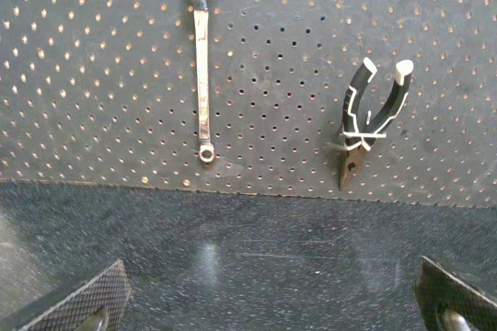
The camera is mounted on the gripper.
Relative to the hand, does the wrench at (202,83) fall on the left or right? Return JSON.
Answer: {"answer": "left"}
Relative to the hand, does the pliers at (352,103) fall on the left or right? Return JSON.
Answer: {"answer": "right"}
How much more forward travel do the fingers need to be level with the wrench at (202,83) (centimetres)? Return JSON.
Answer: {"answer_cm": 24.5}
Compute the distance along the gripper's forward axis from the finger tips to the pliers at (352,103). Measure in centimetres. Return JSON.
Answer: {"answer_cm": 21.4}
